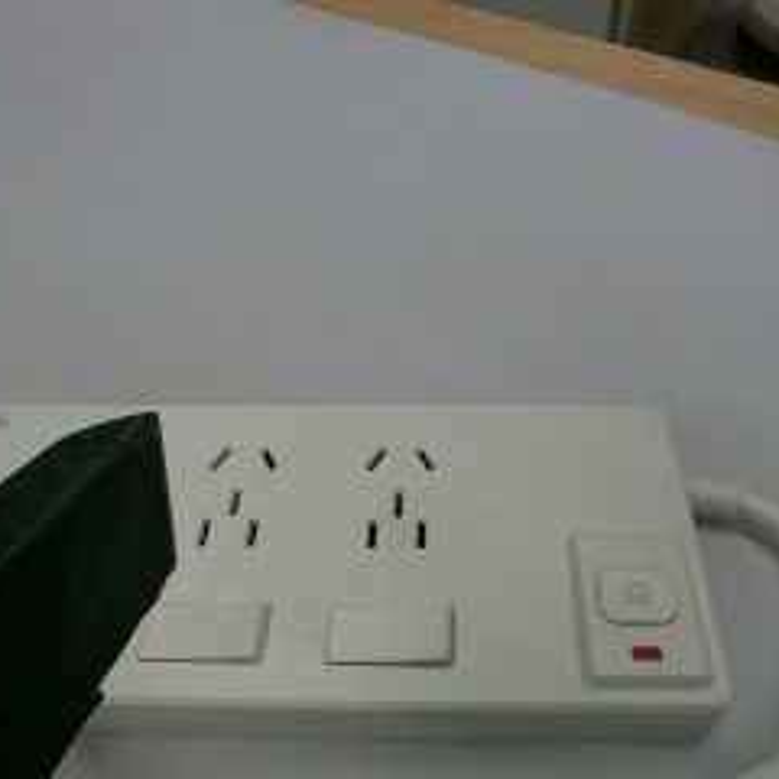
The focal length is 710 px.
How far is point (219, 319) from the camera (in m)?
0.266
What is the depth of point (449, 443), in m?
0.198
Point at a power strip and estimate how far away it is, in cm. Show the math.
Location: (436, 585)
Edges: (410, 407), (410, 735)
Span in the image = 735 - 407 = 328 px
Actual span ≈ 8.6 cm
Distance = focal length · actual span / span in the image = 710 · 8.6 / 328 = 18.6 cm
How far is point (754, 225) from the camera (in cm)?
29.5
